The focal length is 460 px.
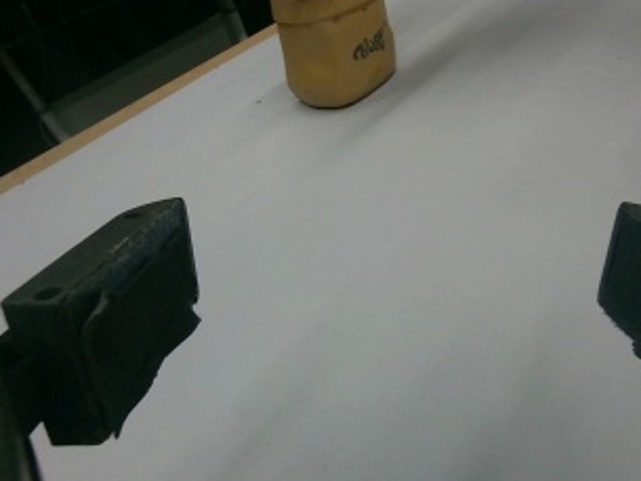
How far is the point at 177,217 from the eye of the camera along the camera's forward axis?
95mm

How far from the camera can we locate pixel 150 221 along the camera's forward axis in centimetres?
8.9

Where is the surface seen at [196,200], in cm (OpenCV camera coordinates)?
(-7.6, -2.5, 29.2)

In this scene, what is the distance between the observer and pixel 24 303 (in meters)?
0.07

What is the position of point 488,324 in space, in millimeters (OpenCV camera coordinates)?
(62, 31, 164)

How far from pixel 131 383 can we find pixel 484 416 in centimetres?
10.8

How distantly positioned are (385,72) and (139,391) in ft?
0.98

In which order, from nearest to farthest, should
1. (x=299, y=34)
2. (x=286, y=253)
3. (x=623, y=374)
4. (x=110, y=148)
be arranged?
(x=623, y=374) < (x=286, y=253) < (x=299, y=34) < (x=110, y=148)

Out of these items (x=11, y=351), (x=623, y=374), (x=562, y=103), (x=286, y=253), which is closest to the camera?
(x=11, y=351)

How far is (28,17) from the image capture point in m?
1.50

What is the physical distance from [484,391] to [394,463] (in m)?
0.04

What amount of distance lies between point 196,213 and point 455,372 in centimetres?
18.5

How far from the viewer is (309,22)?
0.29 metres

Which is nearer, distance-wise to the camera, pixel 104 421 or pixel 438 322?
pixel 104 421

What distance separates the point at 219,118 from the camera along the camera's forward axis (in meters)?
0.38

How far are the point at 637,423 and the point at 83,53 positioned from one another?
6.167 ft

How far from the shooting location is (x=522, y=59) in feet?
1.00

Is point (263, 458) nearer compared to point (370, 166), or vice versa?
point (263, 458)

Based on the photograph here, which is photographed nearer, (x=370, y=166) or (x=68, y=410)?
(x=68, y=410)

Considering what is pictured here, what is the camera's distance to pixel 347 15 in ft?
0.95

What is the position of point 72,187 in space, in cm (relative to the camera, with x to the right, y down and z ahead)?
(-18.3, -3.9, 35.8)

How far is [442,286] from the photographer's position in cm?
18.3

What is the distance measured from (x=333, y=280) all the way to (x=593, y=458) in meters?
0.12
